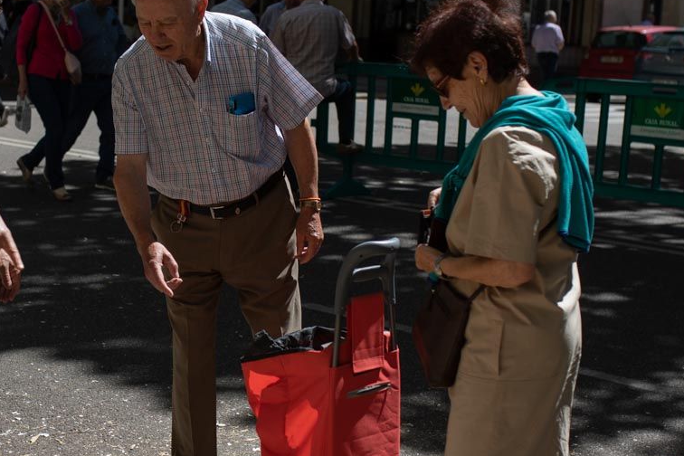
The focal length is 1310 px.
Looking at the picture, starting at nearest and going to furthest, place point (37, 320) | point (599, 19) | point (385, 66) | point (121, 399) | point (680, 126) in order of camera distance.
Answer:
point (121, 399) → point (37, 320) → point (680, 126) → point (385, 66) → point (599, 19)

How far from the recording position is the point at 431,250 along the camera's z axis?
10.8 feet

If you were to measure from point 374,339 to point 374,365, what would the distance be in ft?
0.24

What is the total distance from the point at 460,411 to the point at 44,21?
8477 mm

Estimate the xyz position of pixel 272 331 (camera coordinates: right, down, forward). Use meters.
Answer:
(-0.24, 0.35, 4.44)

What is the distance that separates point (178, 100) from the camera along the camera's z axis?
4.15 m

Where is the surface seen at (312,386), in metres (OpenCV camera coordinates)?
(-0.08, 0.44, 3.66)

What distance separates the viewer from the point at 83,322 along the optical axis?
22.7 feet

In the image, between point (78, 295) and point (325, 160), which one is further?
point (325, 160)

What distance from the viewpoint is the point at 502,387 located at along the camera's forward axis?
321cm

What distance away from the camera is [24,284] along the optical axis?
7.77 metres

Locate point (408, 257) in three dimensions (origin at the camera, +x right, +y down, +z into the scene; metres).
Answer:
(0.45, 0.20, 9.13)

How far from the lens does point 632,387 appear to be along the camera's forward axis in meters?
6.29

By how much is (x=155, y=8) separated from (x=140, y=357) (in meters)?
2.80

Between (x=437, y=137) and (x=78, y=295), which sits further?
(x=437, y=137)

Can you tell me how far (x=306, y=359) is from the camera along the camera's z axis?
361cm

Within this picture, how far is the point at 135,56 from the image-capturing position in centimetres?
417

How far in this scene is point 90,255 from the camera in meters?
8.61

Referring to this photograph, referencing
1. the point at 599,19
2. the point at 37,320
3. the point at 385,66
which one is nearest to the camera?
the point at 37,320

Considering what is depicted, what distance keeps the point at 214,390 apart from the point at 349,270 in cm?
103

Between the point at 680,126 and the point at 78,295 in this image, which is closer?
the point at 78,295

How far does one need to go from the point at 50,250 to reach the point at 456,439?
5.92 metres

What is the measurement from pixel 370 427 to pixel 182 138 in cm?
113
